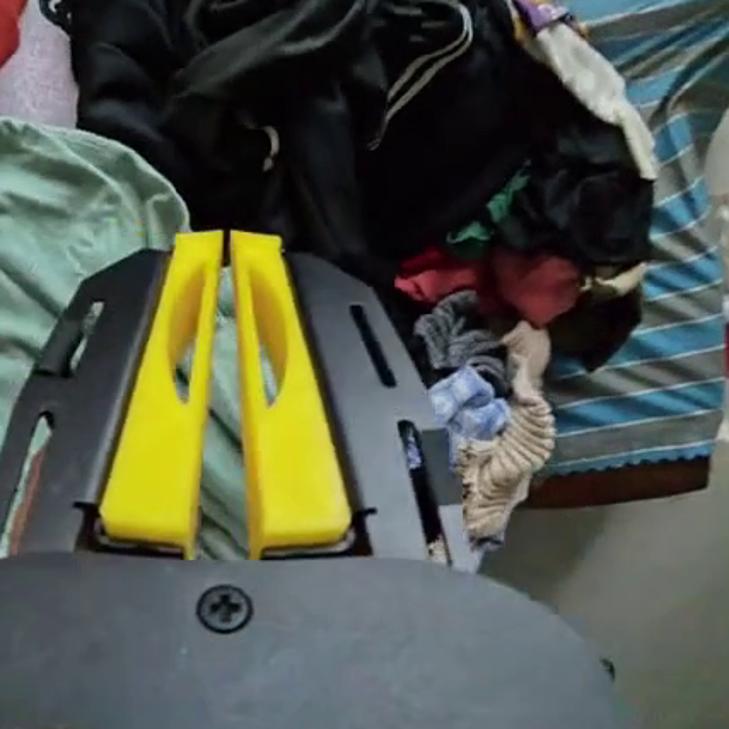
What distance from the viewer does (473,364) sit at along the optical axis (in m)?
0.651

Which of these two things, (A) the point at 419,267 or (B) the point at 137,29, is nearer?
(B) the point at 137,29

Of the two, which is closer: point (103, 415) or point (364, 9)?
point (103, 415)

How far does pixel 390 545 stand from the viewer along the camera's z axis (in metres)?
0.071

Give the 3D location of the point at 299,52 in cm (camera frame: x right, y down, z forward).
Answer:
(-3.2, -20.3, 27.1)

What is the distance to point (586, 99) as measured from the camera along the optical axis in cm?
64.5

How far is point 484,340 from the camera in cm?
71.0

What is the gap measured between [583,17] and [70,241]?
112.5cm

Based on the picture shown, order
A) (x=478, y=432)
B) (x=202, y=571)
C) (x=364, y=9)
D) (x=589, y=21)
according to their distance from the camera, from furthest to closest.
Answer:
(x=589, y=21), (x=478, y=432), (x=364, y=9), (x=202, y=571)

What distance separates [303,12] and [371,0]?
96 mm

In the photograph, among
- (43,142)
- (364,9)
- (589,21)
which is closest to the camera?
(43,142)

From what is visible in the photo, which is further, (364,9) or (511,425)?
(511,425)

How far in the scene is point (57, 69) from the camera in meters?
0.226

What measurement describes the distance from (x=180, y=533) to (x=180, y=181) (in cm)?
26.8

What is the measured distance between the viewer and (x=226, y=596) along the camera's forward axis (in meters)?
0.056

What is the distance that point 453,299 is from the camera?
0.697m

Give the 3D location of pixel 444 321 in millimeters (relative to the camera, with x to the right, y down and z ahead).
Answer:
(114, -57, 689)

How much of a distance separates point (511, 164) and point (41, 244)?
2.059 feet

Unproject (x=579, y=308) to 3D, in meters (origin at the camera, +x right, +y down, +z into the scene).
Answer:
(0.420, -0.088, 0.912)

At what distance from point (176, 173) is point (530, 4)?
0.586 m

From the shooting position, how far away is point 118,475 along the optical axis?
0.217 feet

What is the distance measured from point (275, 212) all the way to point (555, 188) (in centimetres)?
47.5

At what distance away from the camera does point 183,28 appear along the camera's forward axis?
9.90 inches
